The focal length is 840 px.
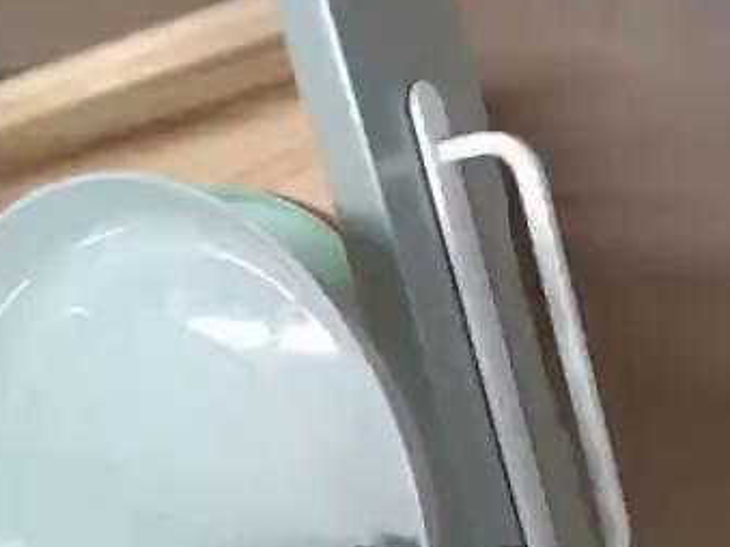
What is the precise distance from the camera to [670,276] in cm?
50.0

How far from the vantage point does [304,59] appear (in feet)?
0.792

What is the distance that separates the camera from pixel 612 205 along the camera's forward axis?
508mm

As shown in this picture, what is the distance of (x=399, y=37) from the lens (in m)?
0.278

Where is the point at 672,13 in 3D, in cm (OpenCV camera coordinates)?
(18.0, -15.2, 47.5)

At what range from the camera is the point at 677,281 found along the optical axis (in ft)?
1.637

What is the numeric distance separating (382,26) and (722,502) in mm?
404

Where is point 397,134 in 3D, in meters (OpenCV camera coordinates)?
(0.011, -0.042, 0.259)

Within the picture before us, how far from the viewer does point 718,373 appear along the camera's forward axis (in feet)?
1.635

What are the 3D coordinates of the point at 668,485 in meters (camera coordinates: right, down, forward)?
(0.201, 0.141, 0.524)

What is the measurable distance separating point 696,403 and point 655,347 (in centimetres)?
4.5

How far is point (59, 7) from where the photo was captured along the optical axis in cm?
64.4

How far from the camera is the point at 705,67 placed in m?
0.472

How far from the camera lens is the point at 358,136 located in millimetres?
238
